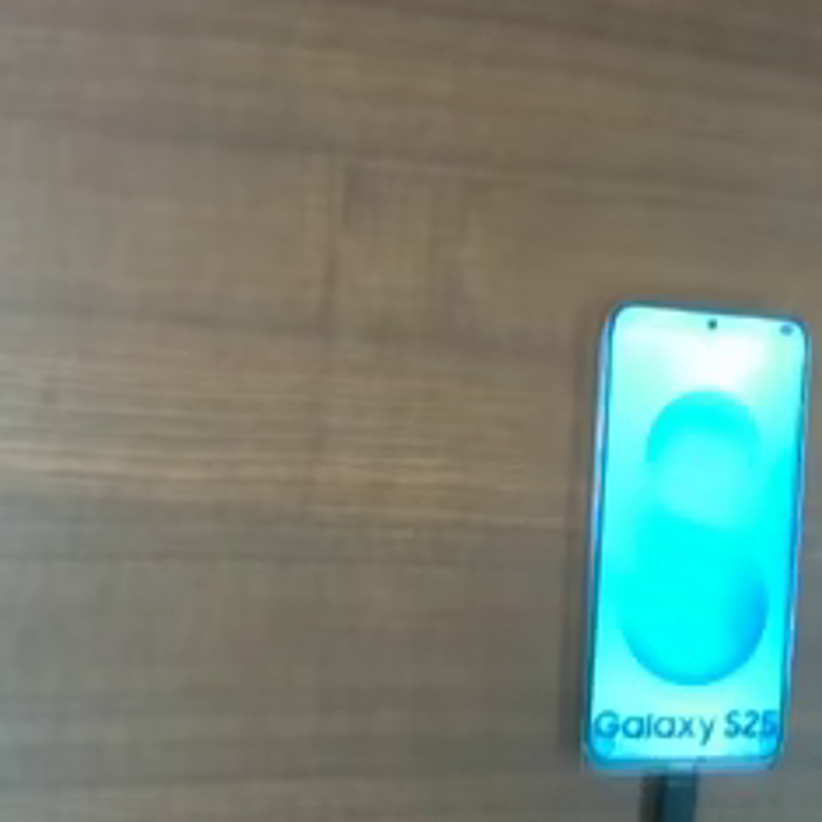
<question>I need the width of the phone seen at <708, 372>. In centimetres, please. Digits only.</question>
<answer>6.9</answer>
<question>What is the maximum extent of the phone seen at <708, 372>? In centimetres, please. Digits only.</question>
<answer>14.7</answer>
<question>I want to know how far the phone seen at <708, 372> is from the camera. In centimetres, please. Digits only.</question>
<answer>36.1</answer>
